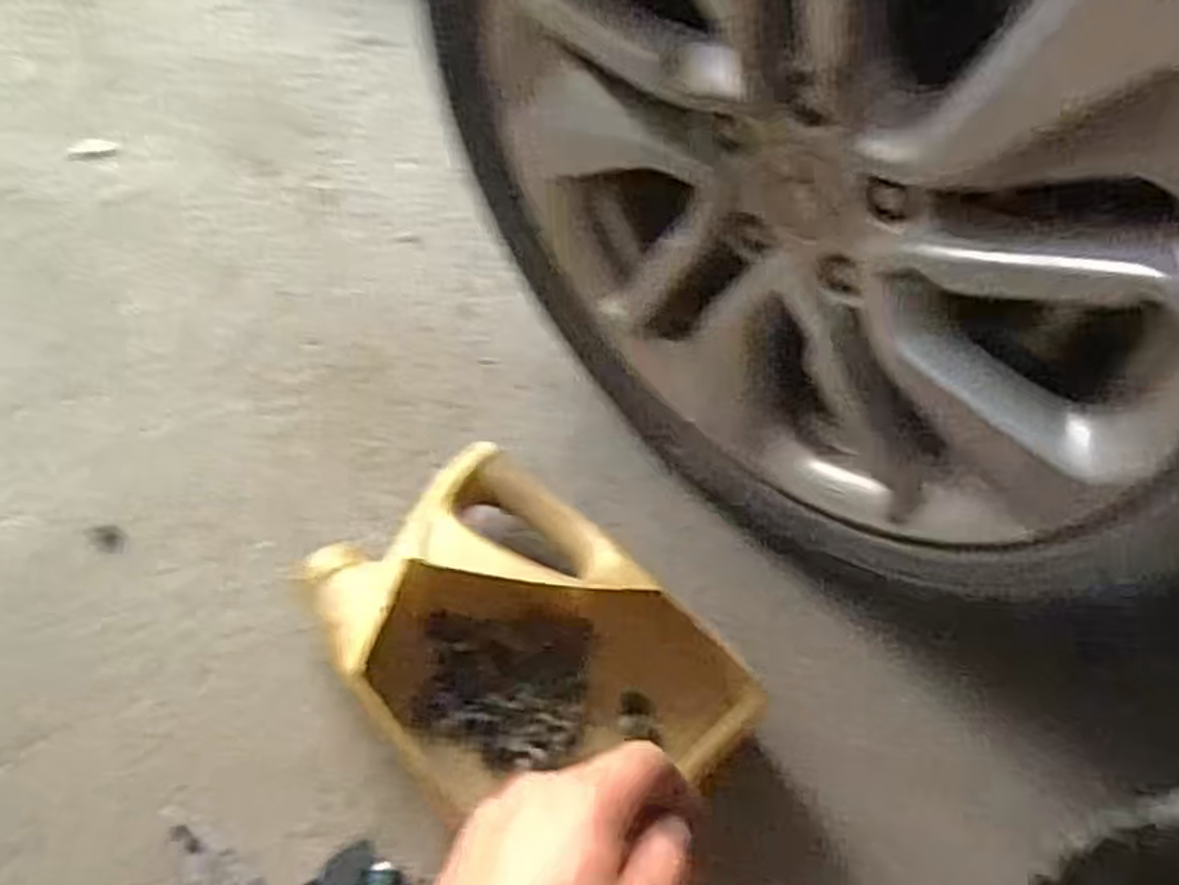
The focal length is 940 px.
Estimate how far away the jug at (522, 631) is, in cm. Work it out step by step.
Edges: (431, 479), (696, 782)
Physical size ≈ 28.6 cm
Size in the image = √((696 − 431)² + (782 − 479)²) = 403 px
Distance = focal length × physical size / size in the image = 940 × 28.6 / 403 = 66.7 cm
